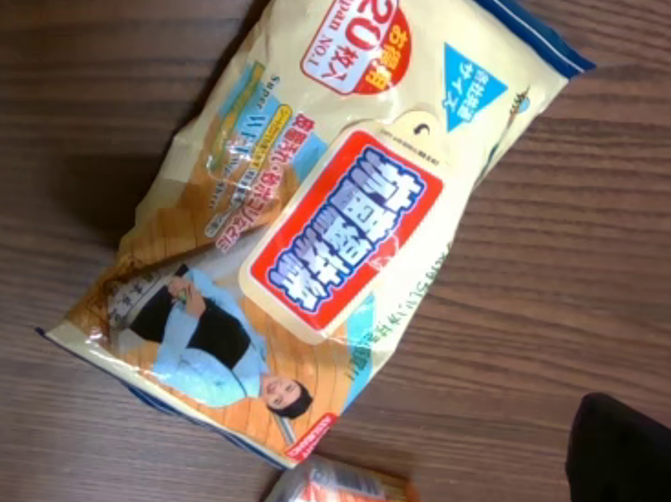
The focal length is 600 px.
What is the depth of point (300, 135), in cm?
21.9
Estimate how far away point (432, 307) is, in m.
0.291
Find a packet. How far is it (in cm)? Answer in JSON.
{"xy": [397, 70], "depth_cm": 20.5}
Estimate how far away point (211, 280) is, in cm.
23.5
